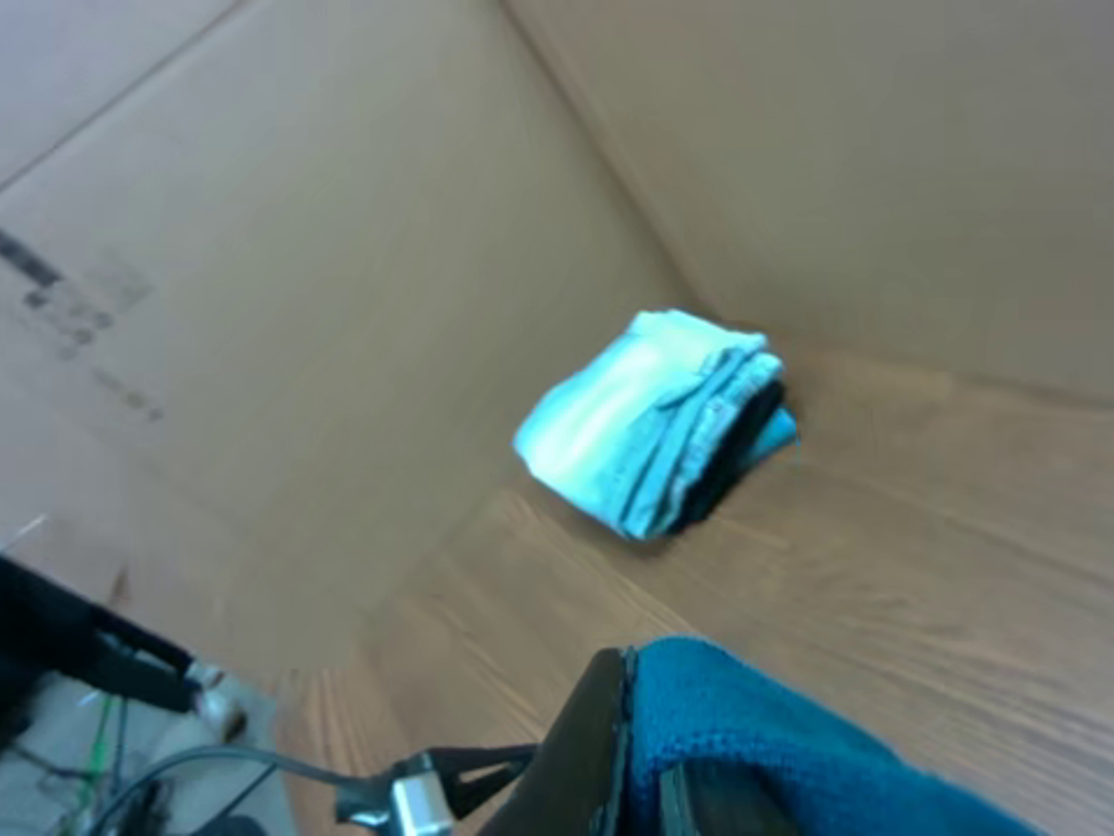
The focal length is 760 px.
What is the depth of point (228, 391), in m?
0.84
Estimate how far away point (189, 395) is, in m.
0.82
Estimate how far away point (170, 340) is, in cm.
80.0
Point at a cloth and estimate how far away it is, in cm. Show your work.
Location: (618, 437)
Edge pixels: (576, 506), (705, 321)
Size in pixels = √((705 − 576)² + (506 − 321)²) = 226 px
Real size ≈ 26.2 cm
Distance = focal length × real size / size in pixels = 760 × 26.2 / 226 = 88.1 cm
